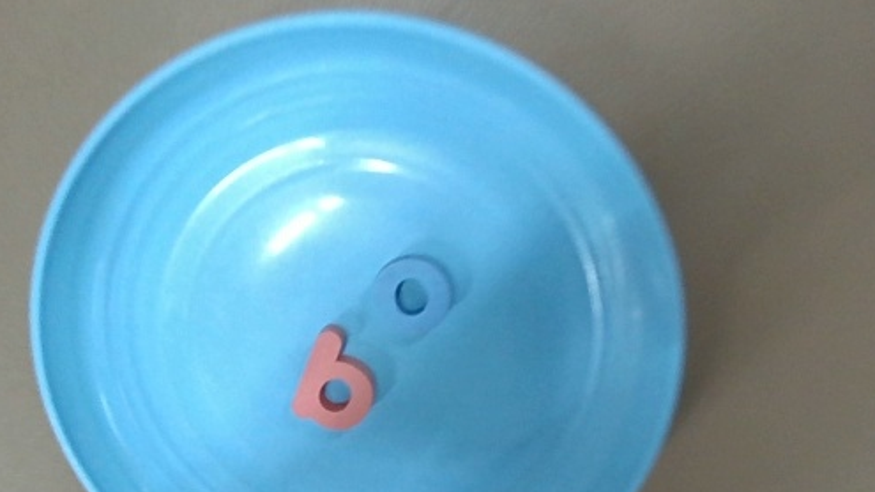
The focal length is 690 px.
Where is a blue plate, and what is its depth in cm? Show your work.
Position in the image: (356, 276)
Edges: (32, 322), (683, 314)
Span in pixels = sqrt((683 - 32)^2 + (322 - 314)^2) = 651 px
Physical span ≈ 19.5 cm
Depth = focal length * physical span / span in pixels = 690 * 19.5 / 651 = 20.7 cm
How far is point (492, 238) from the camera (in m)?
0.216
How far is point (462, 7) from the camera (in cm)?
20.1
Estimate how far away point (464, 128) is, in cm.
20.2
